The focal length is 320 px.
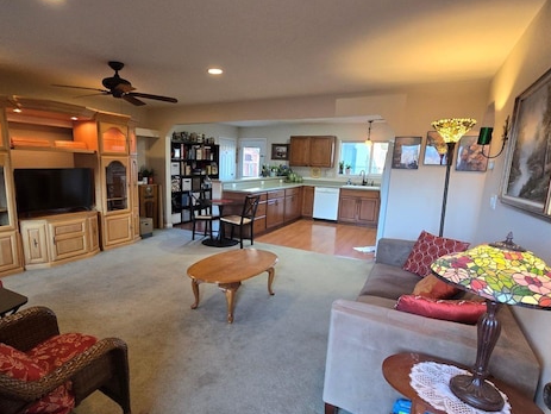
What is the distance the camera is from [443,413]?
1.10 meters

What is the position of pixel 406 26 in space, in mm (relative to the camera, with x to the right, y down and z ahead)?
(917, -1277, 2457)

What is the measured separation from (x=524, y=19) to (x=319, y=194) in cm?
559

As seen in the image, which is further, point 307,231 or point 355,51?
point 307,231

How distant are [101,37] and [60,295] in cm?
246

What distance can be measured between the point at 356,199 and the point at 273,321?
5147 millimetres

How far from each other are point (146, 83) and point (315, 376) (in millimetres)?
3878

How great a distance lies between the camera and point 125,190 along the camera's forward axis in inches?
195

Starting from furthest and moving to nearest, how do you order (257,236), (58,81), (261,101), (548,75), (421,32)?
1. (257,236)
2. (261,101)
3. (58,81)
4. (421,32)
5. (548,75)

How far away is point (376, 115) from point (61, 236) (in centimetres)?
457

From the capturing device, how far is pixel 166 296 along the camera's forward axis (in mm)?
3168

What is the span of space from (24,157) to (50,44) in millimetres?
2060

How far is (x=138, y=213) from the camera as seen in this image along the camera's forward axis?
17.5 ft

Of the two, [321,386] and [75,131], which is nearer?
[321,386]

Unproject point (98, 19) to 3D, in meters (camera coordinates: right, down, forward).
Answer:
(-1.27, -1.33, 2.24)

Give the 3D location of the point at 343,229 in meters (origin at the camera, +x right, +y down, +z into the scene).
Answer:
(1.43, 0.51, 7.05)

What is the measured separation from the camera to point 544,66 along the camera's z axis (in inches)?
81.0

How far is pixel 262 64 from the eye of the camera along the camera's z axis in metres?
3.32

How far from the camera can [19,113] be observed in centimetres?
385

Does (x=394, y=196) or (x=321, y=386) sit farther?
(x=394, y=196)

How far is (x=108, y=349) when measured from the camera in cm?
135

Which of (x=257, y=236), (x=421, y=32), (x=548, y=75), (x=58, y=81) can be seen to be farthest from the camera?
(x=257, y=236)

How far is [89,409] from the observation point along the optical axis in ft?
5.42
